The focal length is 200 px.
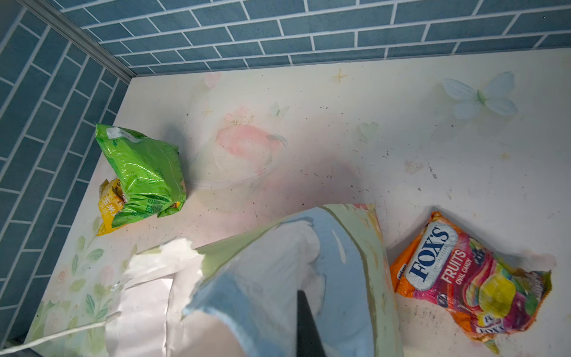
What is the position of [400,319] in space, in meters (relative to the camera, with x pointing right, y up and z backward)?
(0.168, -0.186, -0.299)

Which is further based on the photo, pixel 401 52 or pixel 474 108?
pixel 401 52

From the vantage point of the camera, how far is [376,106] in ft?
1.310

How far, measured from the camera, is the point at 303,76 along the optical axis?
466mm

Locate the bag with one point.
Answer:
(262,278)

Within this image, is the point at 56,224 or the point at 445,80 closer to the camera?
the point at 445,80

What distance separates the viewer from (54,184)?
0.543 meters

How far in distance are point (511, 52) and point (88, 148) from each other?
40.83 inches

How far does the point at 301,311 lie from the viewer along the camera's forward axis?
7.4cm

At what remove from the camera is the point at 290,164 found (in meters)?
0.415

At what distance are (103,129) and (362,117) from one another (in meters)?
0.476

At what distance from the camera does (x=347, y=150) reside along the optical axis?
1.282 feet

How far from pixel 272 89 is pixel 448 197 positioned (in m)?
0.407

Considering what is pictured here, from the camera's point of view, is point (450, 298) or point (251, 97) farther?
point (251, 97)

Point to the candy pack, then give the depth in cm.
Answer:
[470, 278], 24.7 cm

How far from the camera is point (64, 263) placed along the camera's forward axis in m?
0.510

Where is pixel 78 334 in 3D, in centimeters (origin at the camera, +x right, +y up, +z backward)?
(-46.4, -30.7, -44.2)

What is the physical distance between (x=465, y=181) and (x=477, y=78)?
18.5 cm

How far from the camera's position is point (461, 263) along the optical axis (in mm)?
257
